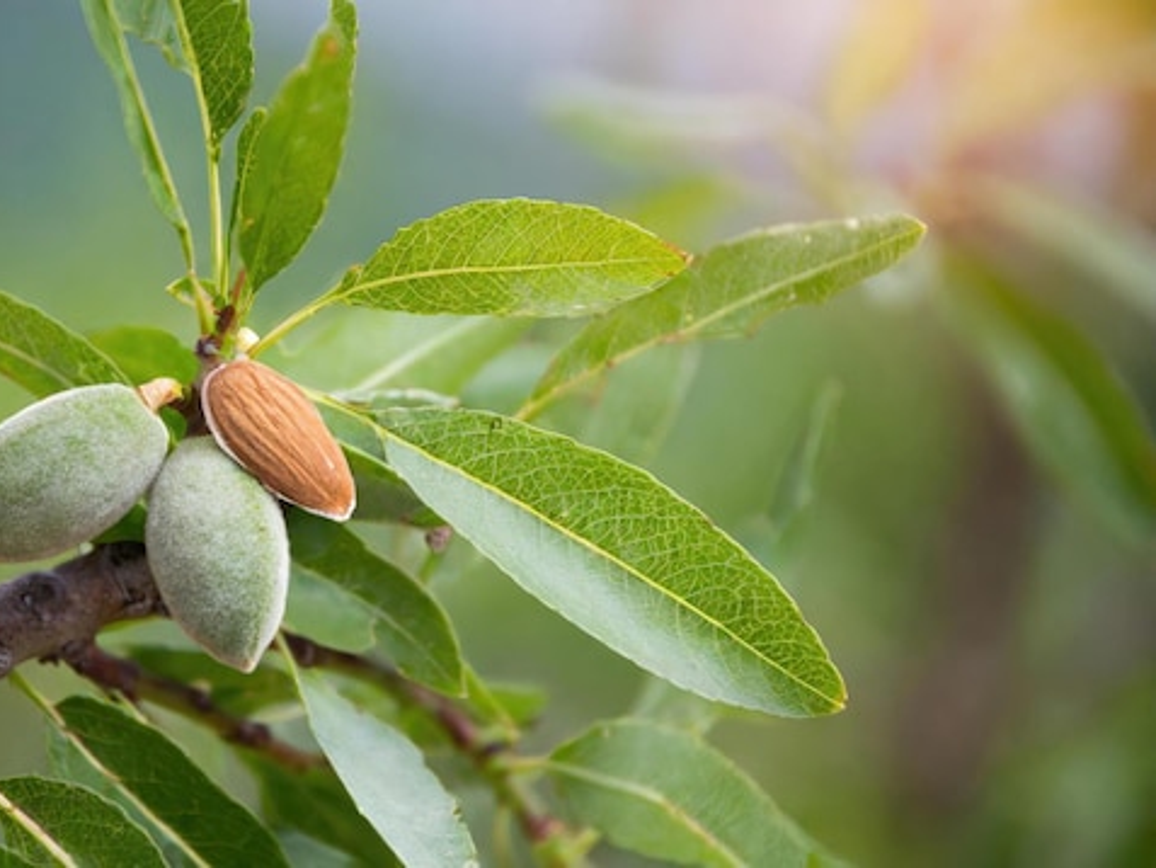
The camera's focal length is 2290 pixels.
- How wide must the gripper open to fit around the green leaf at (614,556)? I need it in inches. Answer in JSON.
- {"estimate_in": 0.9}
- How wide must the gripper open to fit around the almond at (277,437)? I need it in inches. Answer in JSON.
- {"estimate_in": 0.5}
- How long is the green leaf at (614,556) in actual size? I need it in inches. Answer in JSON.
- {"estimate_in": 3.0}
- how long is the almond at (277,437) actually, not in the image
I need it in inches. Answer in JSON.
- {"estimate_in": 1.1}
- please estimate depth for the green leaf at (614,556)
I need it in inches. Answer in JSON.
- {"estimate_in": 12.7}
